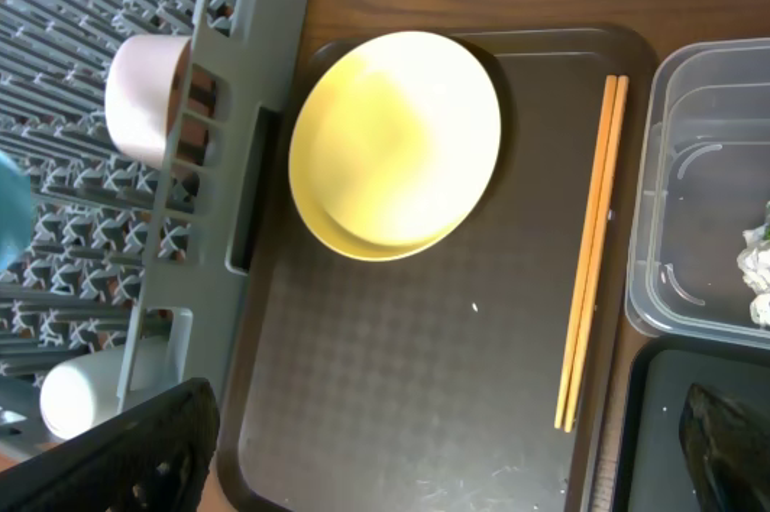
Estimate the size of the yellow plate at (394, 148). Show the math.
Actual size ≈ 18.1 cm
Opposite edges: (395, 33), (395, 258)
Size in the image = 258 - 33 = 225 px
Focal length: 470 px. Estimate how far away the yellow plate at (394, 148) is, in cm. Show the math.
Distance from the camera = focal length × actual size / size in the image = 470 × 18.1 / 225 = 37.8 cm
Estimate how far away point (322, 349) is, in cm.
37.9
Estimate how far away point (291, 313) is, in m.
0.40
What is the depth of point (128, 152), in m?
0.36
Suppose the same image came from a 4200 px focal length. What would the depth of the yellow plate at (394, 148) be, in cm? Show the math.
Distance from the camera = focal length × actual size / size in the image = 4200 × 18.1 / 225 = 337.9 cm
